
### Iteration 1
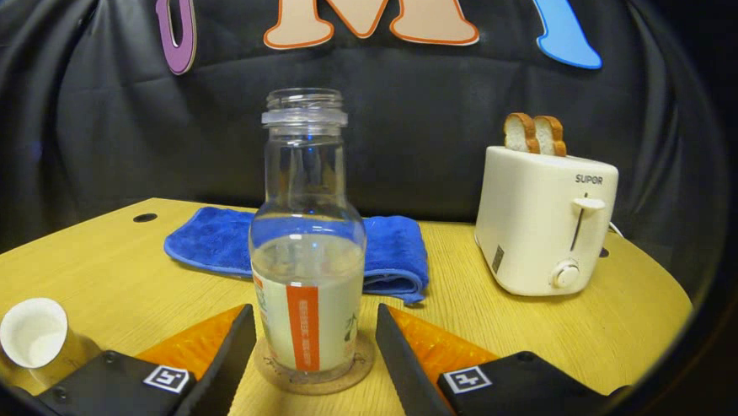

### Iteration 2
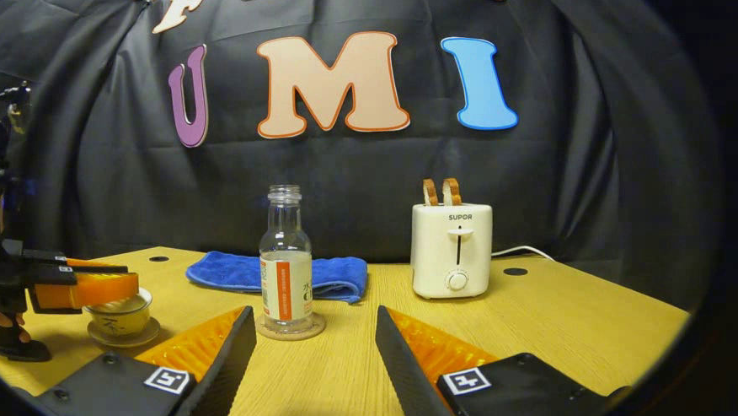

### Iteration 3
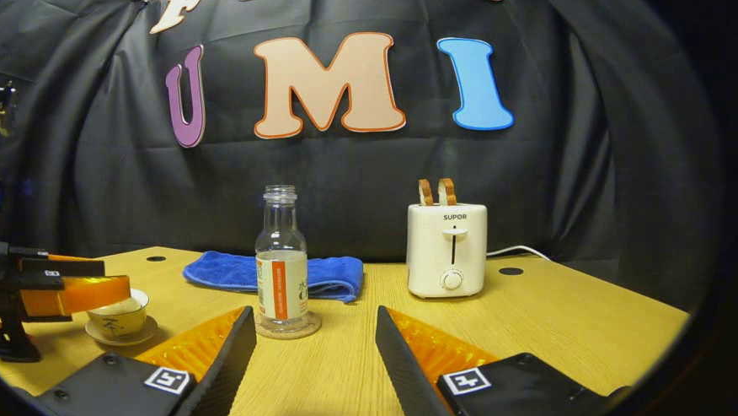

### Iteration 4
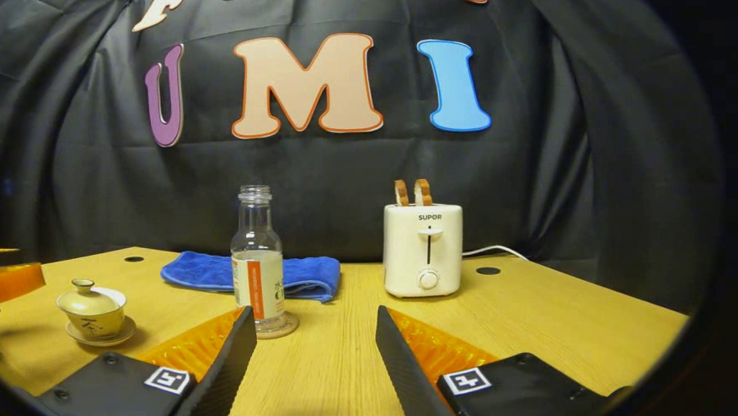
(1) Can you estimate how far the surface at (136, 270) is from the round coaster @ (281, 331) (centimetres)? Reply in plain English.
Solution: Measured in 3D, the distance from the round coaster @ (281, 331) to the surface at (136, 270) is 43.2 cm.
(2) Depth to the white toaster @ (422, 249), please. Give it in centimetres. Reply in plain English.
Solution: The camera sees the white toaster @ (422, 249) at a depth of 38.5 cm.
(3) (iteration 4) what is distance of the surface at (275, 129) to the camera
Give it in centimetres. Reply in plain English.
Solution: The photo places the surface at (275, 129) at a depth of 58.1 cm.
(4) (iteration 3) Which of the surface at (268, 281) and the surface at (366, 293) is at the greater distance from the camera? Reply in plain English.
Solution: Of the surface at (268, 281) and the surface at (366, 293), the one farther from the camera is the surface at (366, 293).
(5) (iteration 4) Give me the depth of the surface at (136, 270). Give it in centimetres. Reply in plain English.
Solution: The distance between the lens and the surface at (136, 270) is 41.7 cm.
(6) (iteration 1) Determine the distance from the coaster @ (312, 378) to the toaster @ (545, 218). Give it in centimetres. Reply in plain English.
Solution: distance from the coaster @ (312, 378) to the toaster @ (545, 218) is roughly 23.6 cm
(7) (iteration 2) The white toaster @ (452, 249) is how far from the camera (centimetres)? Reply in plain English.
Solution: The camera sees the white toaster @ (452, 249) at a depth of 37.1 cm.
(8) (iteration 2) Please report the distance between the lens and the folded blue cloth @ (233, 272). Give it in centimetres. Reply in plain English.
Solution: By my estimate, the folded blue cloth @ (233, 272) is 44.1 cm from the camera.
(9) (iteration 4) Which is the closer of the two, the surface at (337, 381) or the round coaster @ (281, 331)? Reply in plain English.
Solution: In the depth comparison of the surface at (337, 381) and the round coaster @ (281, 331), the closer one is the surface at (337, 381).
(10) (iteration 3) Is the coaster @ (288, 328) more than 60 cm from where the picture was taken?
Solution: nope
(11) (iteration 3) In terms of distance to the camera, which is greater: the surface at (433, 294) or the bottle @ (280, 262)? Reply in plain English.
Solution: Comparing how far the surface at (433, 294) and the bottle @ (280, 262) are from the camera, the farther is the surface at (433, 294).
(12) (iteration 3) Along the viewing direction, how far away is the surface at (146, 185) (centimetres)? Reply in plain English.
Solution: The surface at (146, 185) is at a depth of 63.5 cm.
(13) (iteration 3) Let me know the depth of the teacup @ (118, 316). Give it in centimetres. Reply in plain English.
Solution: The estimated depth of the teacup @ (118, 316) from the camera is 15.4 cm.
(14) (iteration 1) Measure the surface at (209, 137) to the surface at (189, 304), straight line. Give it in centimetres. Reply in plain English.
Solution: Measured point to point, the surface at (209, 137) and the surface at (189, 304) are 39.7 cm apart.
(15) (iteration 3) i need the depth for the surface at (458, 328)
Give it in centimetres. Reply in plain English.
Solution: The distance from the camera to the surface at (458, 328) is 29.3 cm.
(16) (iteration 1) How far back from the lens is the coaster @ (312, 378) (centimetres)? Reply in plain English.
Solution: From the lens, the coaster @ (312, 378) is about 13.8 cm away.
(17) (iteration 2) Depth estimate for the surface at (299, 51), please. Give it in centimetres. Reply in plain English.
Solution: Relative to the camera, the surface at (299, 51) sits at a depth of 56.8 cm.
